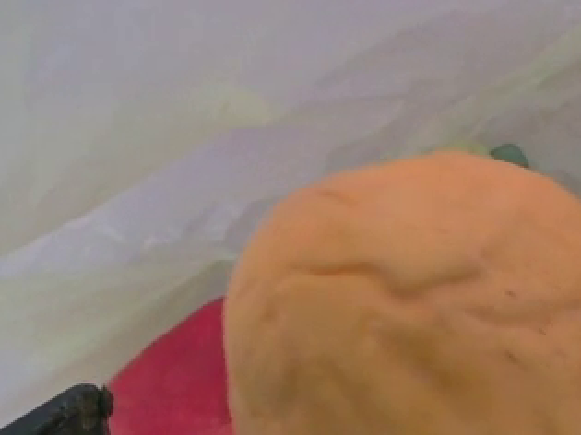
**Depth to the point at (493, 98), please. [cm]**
Around 23.2 cm.

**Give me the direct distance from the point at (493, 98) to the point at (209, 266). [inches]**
4.3 in

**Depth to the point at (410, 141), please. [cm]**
Depth: 23.9 cm.

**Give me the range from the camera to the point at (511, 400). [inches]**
The depth is 3.5 in.

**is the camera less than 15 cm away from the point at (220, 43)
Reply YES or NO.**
NO

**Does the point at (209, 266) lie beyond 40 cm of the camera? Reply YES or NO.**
NO

